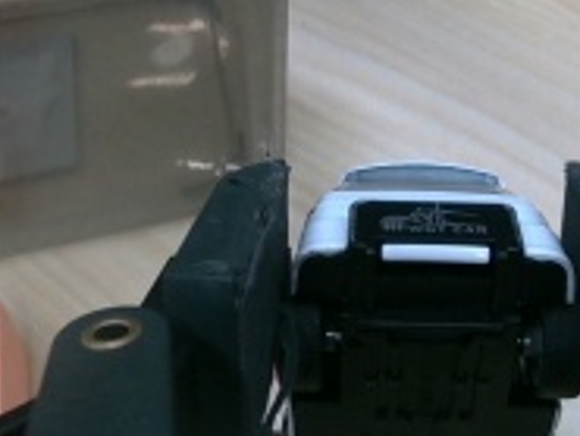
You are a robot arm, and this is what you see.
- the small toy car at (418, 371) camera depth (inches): 3.4
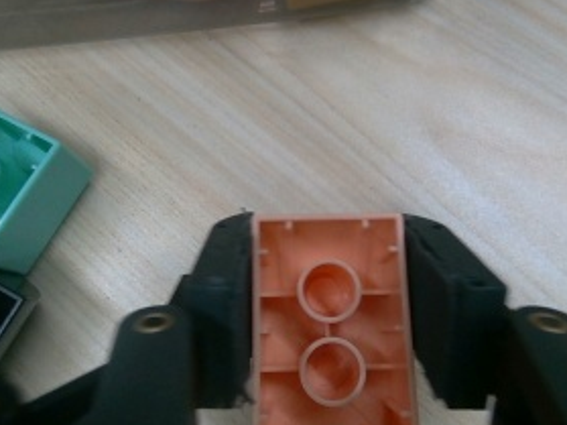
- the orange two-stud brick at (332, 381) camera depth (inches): 3.3
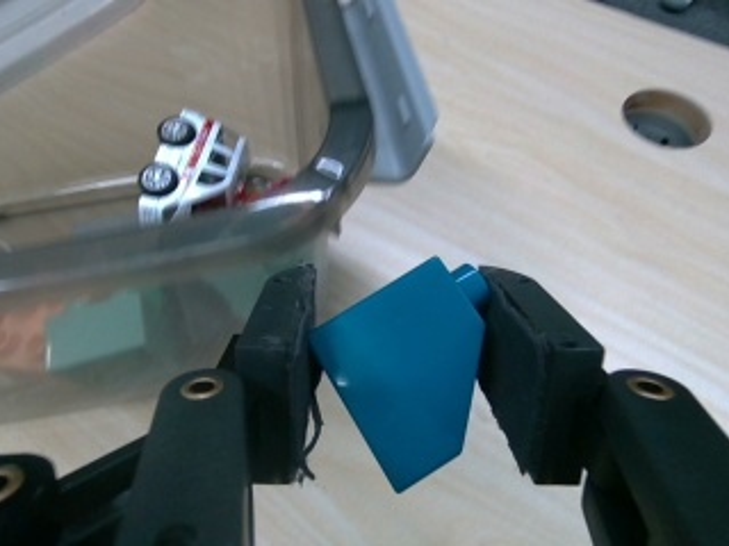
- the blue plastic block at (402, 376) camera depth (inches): 3.5
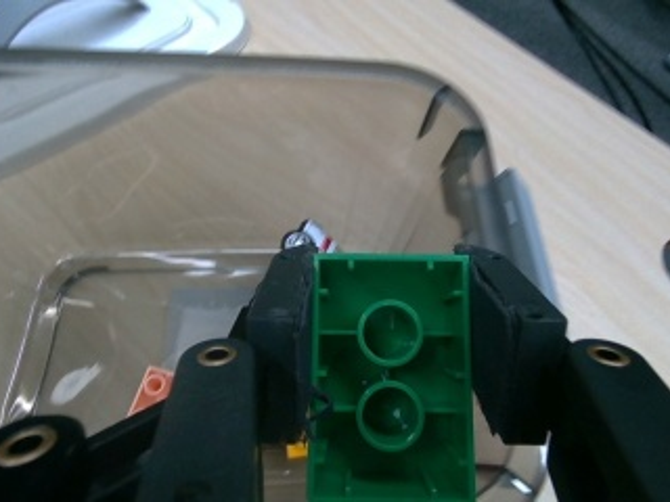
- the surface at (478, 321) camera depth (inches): 3.3
